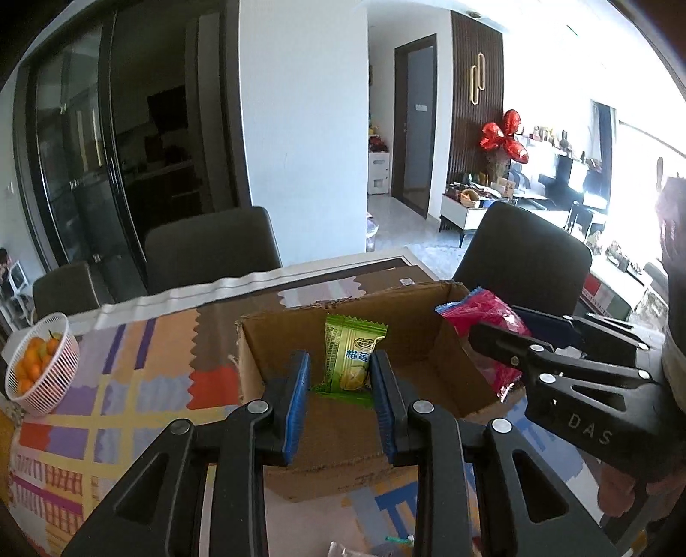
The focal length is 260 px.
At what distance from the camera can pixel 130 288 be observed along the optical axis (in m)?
1.341

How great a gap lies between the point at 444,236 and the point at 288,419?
2.627 m

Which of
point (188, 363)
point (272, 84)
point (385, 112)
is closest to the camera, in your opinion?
point (188, 363)

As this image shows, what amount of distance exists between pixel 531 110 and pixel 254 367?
335.5 centimetres

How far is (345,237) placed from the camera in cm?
144.4

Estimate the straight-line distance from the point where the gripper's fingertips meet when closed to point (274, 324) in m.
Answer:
0.124

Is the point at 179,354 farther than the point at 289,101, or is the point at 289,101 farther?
the point at 289,101

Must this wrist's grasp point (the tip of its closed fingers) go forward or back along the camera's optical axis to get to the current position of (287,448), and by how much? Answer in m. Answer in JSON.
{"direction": "back", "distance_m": 0.066}

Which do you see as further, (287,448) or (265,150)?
(265,150)

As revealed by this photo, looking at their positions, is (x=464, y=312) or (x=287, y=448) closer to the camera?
(x=287, y=448)

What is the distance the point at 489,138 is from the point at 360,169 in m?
1.630

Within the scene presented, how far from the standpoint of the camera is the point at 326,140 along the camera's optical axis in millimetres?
1100

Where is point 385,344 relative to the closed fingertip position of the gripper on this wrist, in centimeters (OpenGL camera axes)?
(5.3, -2.7, -17.1)

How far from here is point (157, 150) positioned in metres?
2.376

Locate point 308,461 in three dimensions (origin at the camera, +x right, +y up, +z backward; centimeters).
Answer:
(-3.6, -19.0, -24.9)

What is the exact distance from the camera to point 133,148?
7.235ft

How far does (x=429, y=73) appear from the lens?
2.095 metres

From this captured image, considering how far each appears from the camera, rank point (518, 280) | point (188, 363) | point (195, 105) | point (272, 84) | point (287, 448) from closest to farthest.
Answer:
1. point (287, 448)
2. point (188, 363)
3. point (518, 280)
4. point (272, 84)
5. point (195, 105)

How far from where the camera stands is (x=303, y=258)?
56.75 inches

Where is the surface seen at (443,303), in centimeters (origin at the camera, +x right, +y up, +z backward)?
(11.7, -1.3, -28.4)

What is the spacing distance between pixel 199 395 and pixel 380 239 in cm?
219.3

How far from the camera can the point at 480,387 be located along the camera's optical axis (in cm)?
24.7

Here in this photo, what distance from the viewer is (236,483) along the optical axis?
4.6cm

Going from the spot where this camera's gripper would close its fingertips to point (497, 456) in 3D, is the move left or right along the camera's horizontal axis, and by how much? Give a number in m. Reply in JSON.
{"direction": "right", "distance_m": 0.043}

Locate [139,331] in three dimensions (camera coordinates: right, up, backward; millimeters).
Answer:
(-403, -81, -413)

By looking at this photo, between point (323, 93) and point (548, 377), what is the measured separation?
50.87 inches

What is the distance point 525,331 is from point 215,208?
60.53 inches
